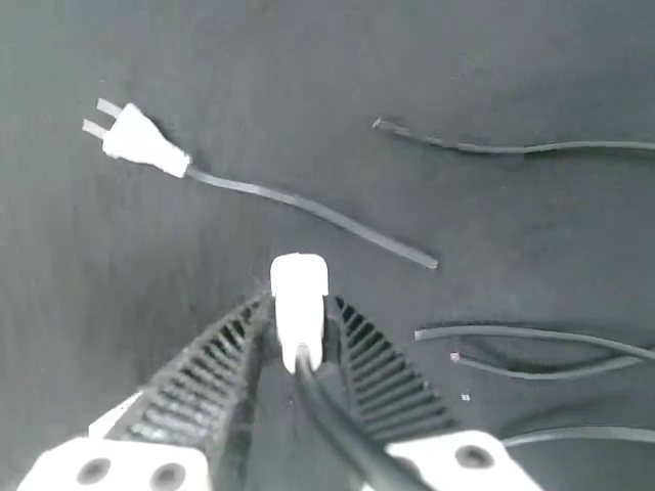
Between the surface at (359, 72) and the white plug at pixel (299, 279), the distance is 5.2 in.
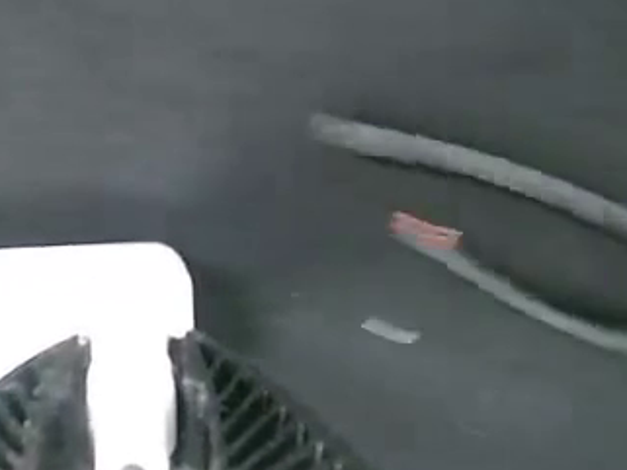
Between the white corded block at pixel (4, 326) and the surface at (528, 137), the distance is 3.3 in.
